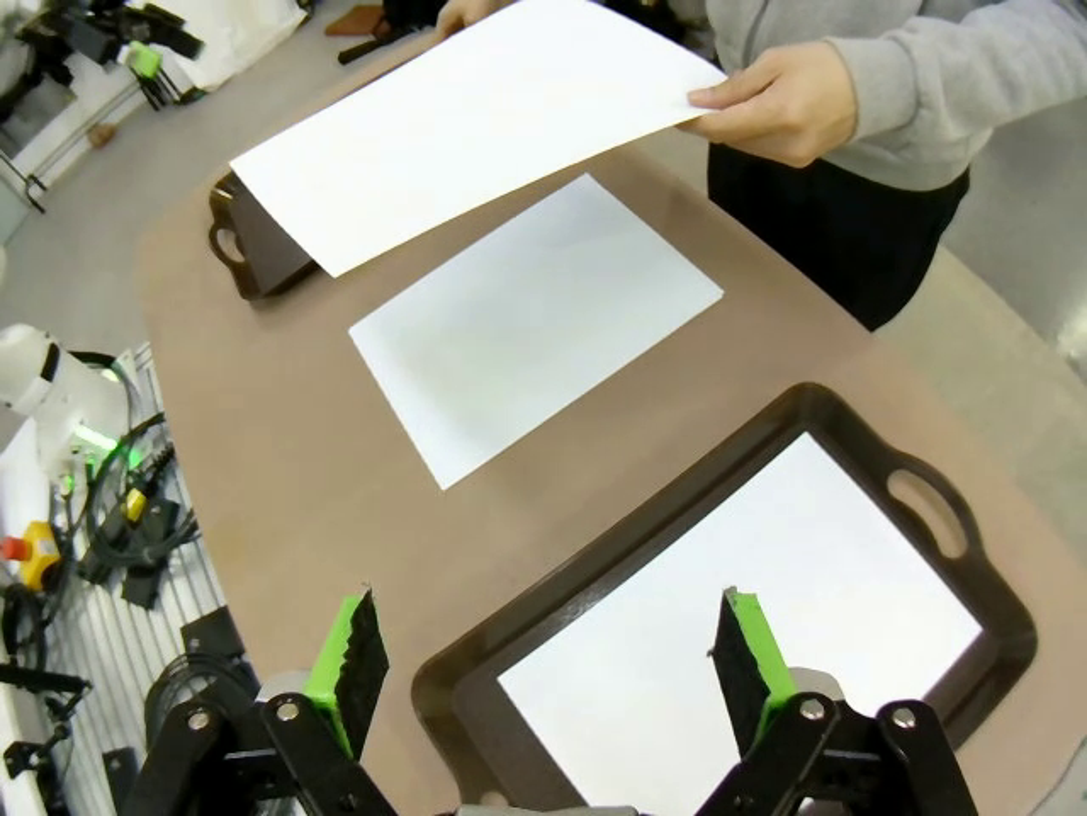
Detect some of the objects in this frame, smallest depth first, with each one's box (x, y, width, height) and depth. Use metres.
- dark brown tray: [413, 384, 625, 425], 0.416 m
- dark brown tray: [209, 173, 110, 128], 0.658 m

